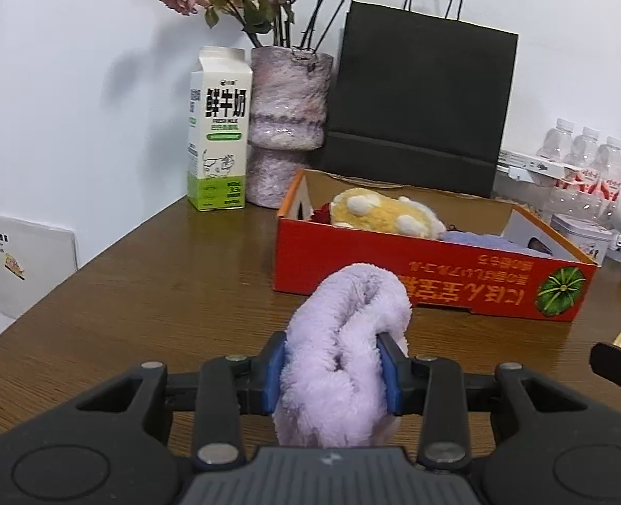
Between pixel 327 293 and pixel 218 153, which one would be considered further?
pixel 218 153

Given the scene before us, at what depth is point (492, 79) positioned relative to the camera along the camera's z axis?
46.0 cm

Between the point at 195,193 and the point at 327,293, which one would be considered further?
the point at 195,193

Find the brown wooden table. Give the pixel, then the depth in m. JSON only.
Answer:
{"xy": [138, 294], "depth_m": 0.318}

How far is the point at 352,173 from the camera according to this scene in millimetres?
544

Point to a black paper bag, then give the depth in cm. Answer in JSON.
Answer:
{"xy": [423, 108], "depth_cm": 50.0}

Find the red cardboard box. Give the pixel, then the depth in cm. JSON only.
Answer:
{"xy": [433, 279], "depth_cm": 33.3}

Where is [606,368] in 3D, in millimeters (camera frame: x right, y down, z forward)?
(153, 62, 152)

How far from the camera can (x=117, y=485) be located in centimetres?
4.8

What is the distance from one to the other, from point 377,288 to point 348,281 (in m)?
0.013

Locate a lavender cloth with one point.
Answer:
(485, 243)

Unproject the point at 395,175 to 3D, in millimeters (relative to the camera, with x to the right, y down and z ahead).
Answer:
(121, -110, 537)

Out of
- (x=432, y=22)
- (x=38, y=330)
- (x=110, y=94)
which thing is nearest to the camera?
(x=38, y=330)

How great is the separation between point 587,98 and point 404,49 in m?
0.387

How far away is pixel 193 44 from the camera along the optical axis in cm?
60.3

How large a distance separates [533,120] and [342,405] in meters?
0.669

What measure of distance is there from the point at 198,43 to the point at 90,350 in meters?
0.572

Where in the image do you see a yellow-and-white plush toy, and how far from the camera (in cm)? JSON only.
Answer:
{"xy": [386, 216], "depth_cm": 35.4}

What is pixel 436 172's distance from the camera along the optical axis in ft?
1.727

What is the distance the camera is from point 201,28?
591 mm

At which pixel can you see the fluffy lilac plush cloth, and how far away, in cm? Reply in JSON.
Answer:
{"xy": [342, 356], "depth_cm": 12.5}

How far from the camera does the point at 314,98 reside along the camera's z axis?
51.7cm

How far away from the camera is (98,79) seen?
0.642 metres
